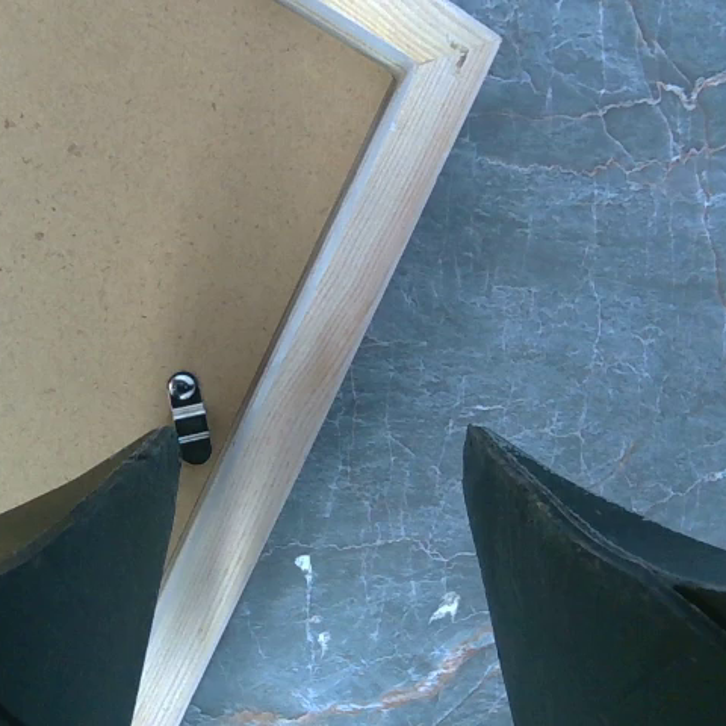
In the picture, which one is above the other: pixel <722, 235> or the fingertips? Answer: pixel <722, 235>
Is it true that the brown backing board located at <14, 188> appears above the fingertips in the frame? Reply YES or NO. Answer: YES
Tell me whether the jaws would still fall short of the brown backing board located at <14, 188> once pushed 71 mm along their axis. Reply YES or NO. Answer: NO
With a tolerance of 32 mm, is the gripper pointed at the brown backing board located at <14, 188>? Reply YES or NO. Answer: NO
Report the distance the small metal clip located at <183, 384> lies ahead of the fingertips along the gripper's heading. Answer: 17 mm
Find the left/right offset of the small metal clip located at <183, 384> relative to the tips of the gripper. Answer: 34 mm left
